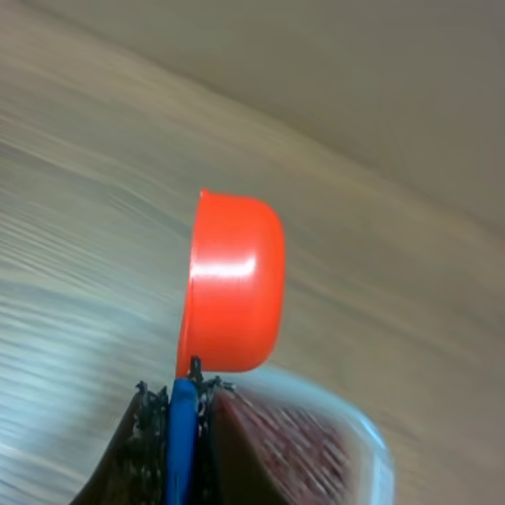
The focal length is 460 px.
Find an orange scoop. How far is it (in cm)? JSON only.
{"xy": [234, 285], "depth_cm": 12.5}
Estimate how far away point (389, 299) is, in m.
0.437
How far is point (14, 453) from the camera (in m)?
0.311
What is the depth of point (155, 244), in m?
0.394
